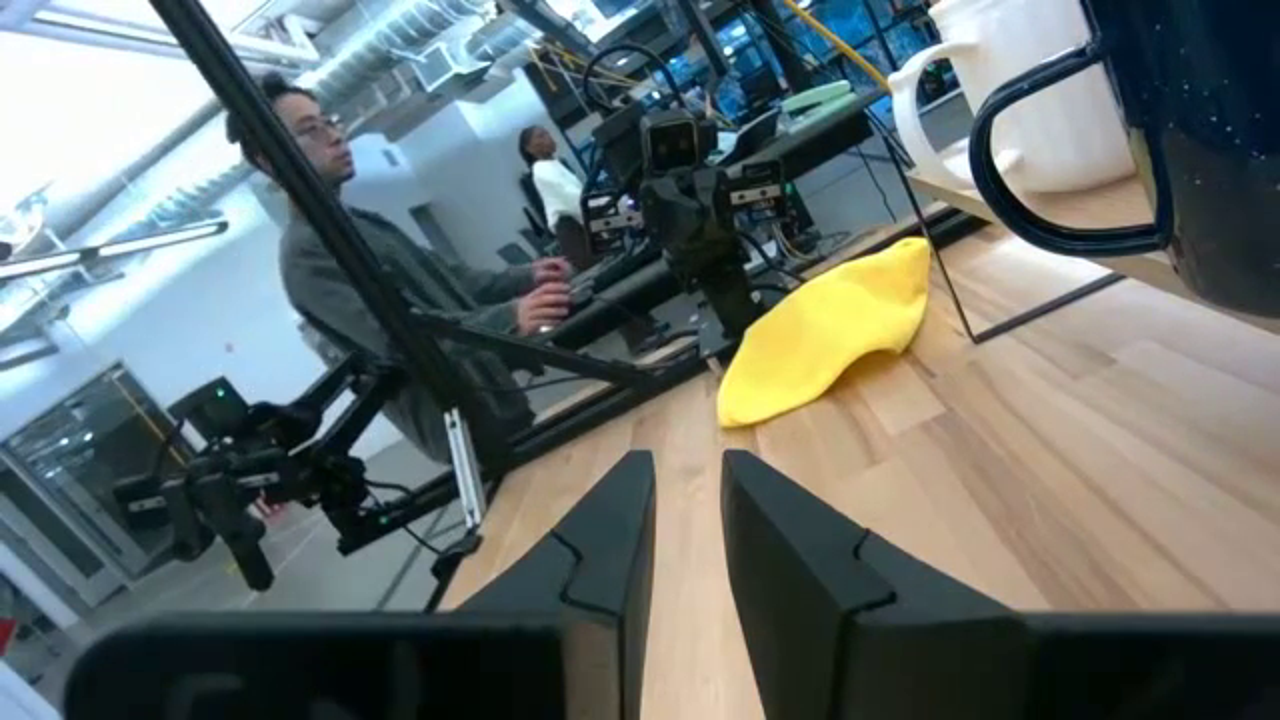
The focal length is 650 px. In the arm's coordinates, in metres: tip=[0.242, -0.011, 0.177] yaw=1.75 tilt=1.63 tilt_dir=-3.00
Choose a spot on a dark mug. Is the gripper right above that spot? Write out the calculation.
Dark mug: pixel (1189, 51)
Going straight down, the gripper lands: below the picture
Offset right in the picture ~ 0.129 m
Offset up in the picture ~ 0.048 m
Picture right, in the arm's axes = (cos(yaw), sin(yaw)) = (cos(1.75), sin(1.75)) = (-0.178, 0.984)
Picture up, in the arm's axes = (-sin(yaw), cos(yaw)) = (-0.984, -0.178)
Move = offset right * picture right + offset up * picture up = 0.129 * (-0.178, 0.984) + 0.048 * (-0.984, -0.178) = (-0.070, 0.118) m
Goal = tip + move = (0.242, -0.011) + (-0.070, 0.118) = (0.172, 0.107) m
Distance to move = sqrt((-0.070)**2 + 0.118**2) = 0.137 m
Lined up (within 0.02 m)? 0.137 >= 0.02, so no
